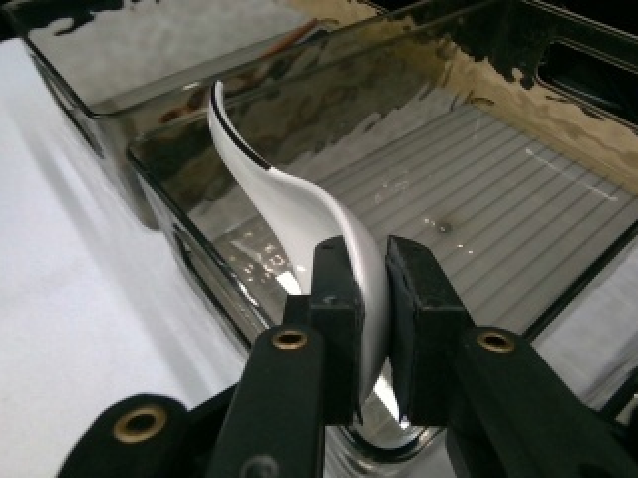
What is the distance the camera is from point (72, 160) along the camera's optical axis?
0.945ft

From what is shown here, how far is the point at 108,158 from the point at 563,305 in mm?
206

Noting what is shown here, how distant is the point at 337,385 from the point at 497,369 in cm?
2.6

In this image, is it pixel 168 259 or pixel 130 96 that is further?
pixel 130 96

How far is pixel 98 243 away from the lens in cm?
24.1

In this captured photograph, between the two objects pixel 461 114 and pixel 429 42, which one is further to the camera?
pixel 461 114

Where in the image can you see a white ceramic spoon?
(302,214)

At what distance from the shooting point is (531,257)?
22.9cm

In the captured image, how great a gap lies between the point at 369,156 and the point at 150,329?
0.169 m

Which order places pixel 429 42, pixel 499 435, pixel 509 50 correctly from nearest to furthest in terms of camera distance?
pixel 499 435 < pixel 429 42 < pixel 509 50

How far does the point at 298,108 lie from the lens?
223mm

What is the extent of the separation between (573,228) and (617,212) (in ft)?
0.106

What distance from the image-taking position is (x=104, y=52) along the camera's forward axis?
1.024 ft

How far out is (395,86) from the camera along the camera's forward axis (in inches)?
10.30

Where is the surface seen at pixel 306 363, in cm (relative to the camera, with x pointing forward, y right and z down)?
(6.2, -0.2, 1.8)

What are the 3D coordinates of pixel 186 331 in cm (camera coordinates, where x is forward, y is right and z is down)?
(20.4, -6.2, 4.4)

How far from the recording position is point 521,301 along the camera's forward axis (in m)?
0.211

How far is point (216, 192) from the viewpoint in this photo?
221mm
